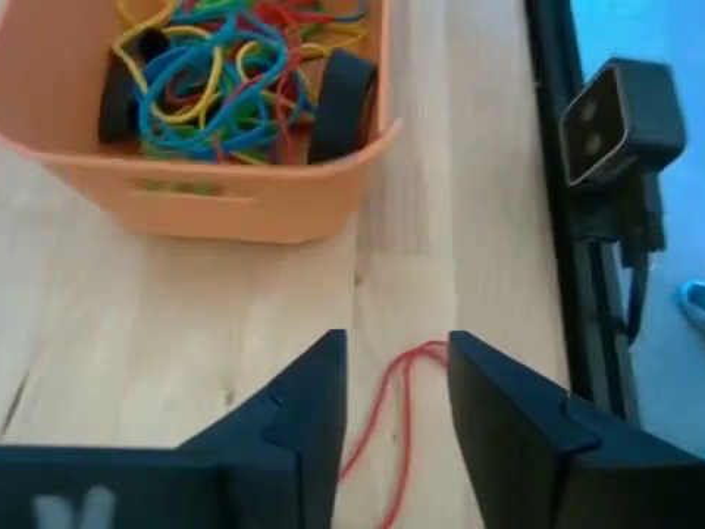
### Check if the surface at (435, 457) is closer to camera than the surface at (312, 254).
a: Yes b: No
a: Yes

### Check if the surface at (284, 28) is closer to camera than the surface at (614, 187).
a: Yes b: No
b: No

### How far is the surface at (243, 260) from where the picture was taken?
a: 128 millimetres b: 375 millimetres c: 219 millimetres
c: 219 millimetres

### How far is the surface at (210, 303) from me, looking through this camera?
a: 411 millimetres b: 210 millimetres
b: 210 millimetres

